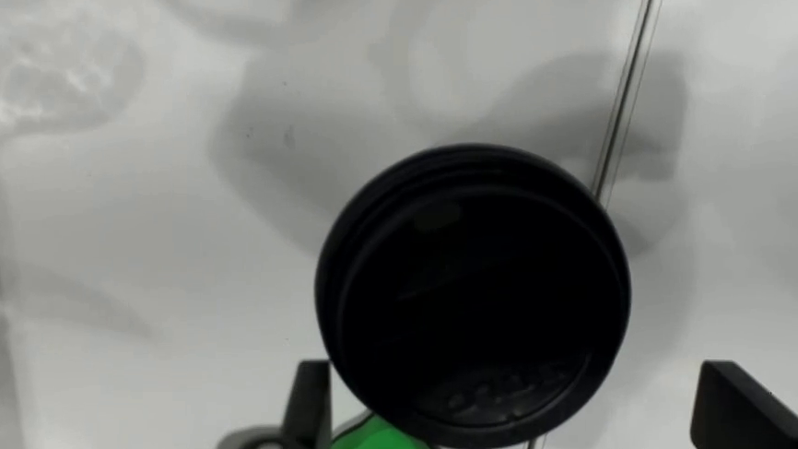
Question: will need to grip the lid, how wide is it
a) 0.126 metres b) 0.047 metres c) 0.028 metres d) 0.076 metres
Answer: d)

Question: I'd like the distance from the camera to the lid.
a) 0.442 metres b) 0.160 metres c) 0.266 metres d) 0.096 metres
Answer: b)

